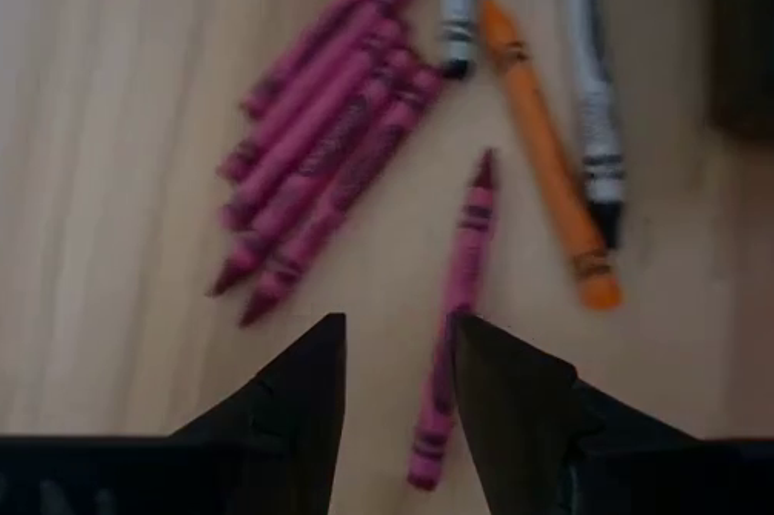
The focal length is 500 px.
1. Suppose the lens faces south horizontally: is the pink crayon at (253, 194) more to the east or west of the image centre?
east
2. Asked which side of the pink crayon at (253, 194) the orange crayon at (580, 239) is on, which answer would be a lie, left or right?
left
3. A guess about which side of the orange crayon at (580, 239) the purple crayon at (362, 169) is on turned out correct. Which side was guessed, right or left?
left
